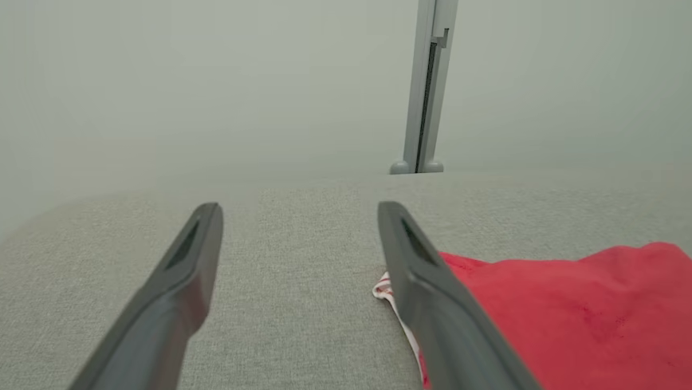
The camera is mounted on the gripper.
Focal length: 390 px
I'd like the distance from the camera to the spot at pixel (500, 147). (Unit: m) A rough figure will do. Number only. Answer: 0.87
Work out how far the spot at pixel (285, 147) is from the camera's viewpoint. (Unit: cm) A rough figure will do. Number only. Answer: 81
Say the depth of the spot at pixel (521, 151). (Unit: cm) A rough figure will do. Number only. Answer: 88
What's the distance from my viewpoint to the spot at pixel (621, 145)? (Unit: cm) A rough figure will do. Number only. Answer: 90
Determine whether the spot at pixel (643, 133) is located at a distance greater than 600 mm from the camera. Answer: Yes.
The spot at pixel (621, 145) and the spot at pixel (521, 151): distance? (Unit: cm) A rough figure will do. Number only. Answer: 23
